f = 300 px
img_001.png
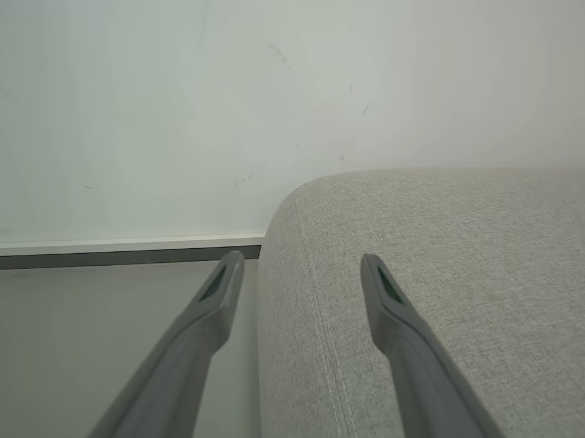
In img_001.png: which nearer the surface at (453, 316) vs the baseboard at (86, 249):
The surface at (453, 316)
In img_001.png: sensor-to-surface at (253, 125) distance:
53.7cm
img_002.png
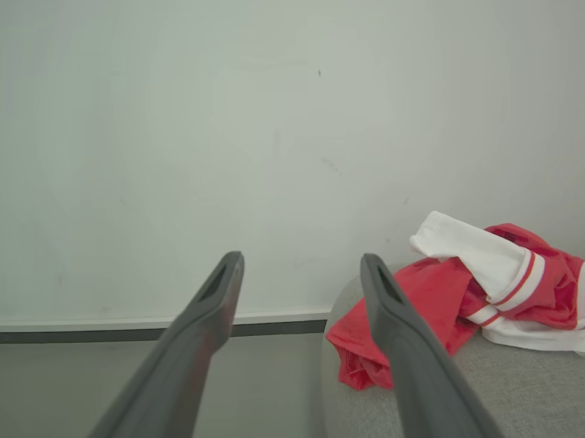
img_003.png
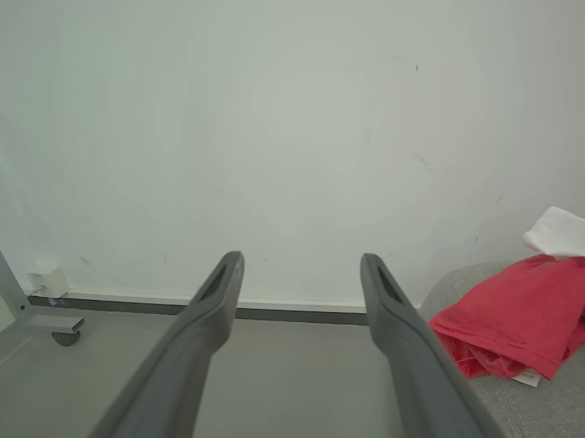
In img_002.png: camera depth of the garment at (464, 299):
25.1cm
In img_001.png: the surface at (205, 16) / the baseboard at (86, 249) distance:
50.0cm
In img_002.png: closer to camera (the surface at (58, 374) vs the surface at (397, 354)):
The surface at (397, 354)
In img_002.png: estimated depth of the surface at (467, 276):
25.1cm
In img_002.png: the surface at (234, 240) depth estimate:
65.2cm
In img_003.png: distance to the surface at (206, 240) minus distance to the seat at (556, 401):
54.7cm
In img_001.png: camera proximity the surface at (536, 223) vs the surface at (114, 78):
The surface at (536, 223)
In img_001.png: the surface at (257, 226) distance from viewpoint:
65.7cm
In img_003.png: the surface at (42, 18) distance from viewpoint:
62.2cm
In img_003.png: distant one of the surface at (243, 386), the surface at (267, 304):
The surface at (267, 304)
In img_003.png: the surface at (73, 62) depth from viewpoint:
64.5cm
